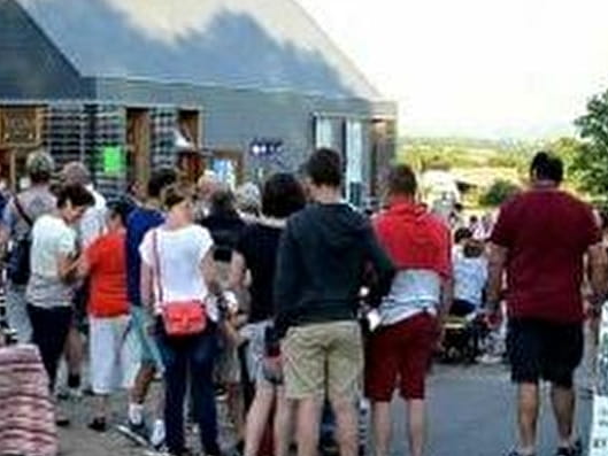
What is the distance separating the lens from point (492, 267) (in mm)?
10535

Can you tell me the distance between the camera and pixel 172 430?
10081mm

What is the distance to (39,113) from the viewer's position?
2866cm

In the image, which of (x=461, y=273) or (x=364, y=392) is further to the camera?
(x=461, y=273)

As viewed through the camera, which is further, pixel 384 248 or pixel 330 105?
pixel 330 105

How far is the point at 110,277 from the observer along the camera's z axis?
1161 centimetres

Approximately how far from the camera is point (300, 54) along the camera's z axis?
39270 millimetres

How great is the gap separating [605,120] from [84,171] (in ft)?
181

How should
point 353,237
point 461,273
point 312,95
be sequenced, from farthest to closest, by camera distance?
1. point 312,95
2. point 461,273
3. point 353,237

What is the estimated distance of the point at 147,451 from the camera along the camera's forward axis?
10.7 meters

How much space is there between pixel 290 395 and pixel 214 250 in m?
1.17

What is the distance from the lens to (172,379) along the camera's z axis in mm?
10075

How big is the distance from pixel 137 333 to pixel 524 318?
2639mm

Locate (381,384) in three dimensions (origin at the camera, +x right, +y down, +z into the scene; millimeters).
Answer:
(420, 847, 9498)

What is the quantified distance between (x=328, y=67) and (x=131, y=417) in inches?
1150

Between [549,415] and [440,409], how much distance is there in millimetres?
845

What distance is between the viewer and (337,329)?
29.4 ft

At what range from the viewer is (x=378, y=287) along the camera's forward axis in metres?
9.24

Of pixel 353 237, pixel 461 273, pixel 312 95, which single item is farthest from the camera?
pixel 312 95

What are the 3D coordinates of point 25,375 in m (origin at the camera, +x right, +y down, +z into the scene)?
(-1.63, 0.86, 10.47)

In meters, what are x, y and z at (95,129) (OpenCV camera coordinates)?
(-3.35, -1.60, 28.48)

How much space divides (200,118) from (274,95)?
3579mm
